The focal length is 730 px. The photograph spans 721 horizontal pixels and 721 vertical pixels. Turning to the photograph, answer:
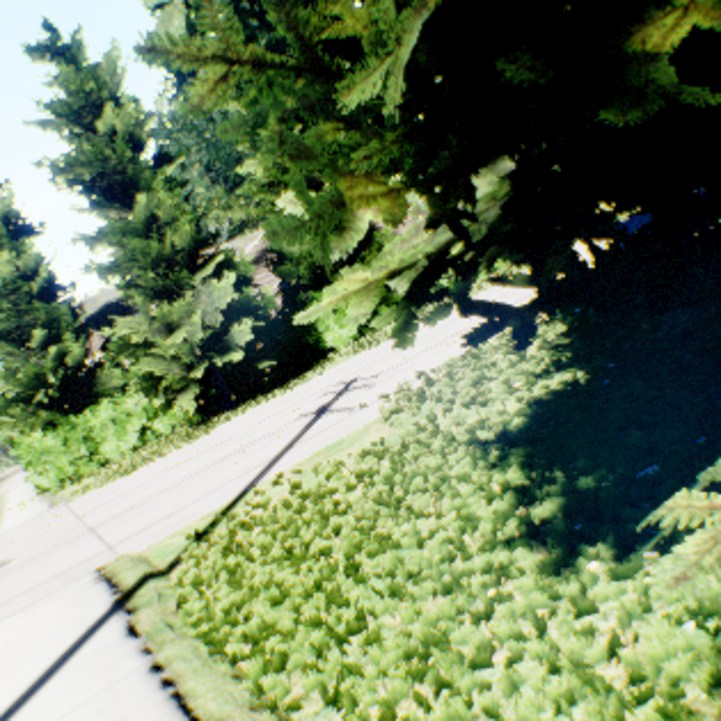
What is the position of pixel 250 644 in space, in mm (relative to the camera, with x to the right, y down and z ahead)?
(-638, 1630, 4232)

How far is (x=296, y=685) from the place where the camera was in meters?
3.51

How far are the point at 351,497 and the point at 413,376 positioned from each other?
5555 millimetres

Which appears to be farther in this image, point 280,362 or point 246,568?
point 280,362

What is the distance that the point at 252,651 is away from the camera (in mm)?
3968

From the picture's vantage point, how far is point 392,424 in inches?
337

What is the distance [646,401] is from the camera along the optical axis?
5.17 meters

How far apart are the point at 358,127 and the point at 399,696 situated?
229 centimetres

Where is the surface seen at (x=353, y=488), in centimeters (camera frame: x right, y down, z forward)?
(-7, 113, 650)

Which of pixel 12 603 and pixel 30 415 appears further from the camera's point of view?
pixel 30 415

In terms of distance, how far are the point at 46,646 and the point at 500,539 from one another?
12.7 ft

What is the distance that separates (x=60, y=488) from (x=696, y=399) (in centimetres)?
2133

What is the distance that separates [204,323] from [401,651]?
1849 centimetres

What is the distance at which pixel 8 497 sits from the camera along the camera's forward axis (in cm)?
2980

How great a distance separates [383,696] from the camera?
2.95m

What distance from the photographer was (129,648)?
478 cm

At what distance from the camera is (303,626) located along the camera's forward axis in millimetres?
4027

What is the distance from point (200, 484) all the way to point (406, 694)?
8305 mm

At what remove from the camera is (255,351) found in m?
26.1

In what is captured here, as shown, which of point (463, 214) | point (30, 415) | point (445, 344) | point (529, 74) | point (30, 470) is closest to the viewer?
point (529, 74)

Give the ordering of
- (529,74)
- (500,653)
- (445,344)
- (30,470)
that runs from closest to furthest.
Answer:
(529,74) < (500,653) < (445,344) < (30,470)

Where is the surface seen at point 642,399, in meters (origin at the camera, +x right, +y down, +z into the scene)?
(1.96, 0.27, 5.20)

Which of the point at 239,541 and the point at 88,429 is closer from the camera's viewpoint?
the point at 239,541
